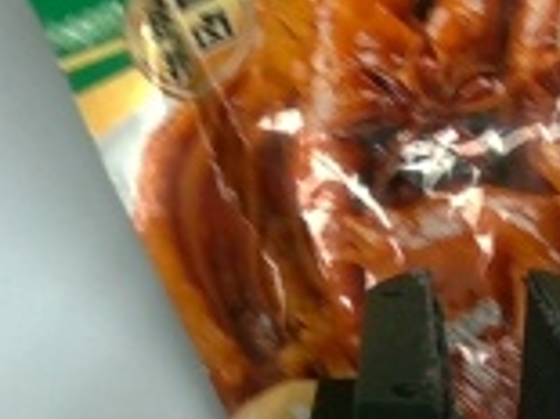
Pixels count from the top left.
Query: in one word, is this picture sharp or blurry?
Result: blurry
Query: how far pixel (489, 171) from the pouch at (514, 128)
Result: 1.1 cm
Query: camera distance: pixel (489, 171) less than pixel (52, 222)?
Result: Yes
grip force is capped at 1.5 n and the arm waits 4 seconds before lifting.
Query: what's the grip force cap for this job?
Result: 1.5 n
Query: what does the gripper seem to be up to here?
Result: reaching for a shiny package
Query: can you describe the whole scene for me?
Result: a shiny plastic package with glossy reddish-brown food shown on it fills most of the view, with some green and a round emblem with dark characters near the top left. dark gripper fingers poke in at the bottom right, and a plain grey surface shows on the left.
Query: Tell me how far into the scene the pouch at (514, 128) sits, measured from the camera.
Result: 14.2 cm
